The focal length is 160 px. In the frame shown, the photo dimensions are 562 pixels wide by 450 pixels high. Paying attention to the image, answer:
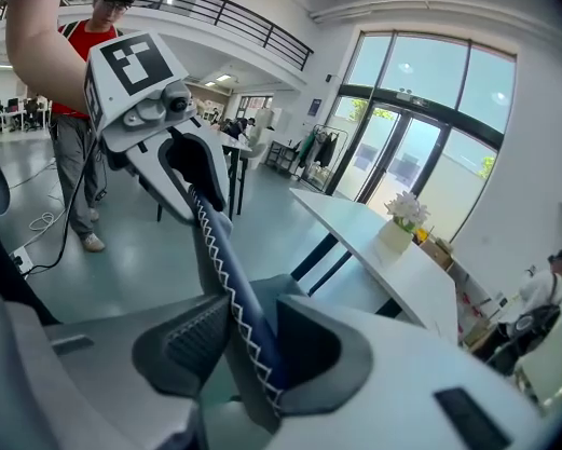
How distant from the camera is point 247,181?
2848mm

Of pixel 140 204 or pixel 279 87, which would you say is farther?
pixel 279 87

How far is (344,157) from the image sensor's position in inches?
137.18

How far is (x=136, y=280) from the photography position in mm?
760

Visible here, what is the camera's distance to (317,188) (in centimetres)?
408.1

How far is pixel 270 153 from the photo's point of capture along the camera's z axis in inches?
185.66

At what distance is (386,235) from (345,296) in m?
1.131

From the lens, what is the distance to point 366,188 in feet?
10.654

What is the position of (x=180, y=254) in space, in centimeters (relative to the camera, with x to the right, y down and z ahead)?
(-75.3, 23.1, 108.4)

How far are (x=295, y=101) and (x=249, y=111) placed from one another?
1.686m

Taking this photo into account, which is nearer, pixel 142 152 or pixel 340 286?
pixel 142 152

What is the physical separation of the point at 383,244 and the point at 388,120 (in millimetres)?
3586

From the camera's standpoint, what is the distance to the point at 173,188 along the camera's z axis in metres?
0.120

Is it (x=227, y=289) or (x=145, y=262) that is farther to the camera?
(x=145, y=262)

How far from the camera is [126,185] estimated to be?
1.355m

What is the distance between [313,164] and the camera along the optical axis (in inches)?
158.71

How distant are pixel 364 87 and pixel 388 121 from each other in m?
1.021

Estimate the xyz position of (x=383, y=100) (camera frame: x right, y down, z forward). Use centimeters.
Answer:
(221.2, -249.8, 262.2)

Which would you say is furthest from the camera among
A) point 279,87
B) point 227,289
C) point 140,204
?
point 279,87

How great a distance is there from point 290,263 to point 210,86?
20.965 ft

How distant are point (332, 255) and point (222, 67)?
17.947ft

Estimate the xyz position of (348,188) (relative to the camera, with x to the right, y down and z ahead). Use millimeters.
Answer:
(1559, -816, 3572)

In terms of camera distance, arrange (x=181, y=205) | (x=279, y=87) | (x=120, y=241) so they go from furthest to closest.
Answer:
(x=279, y=87)
(x=120, y=241)
(x=181, y=205)
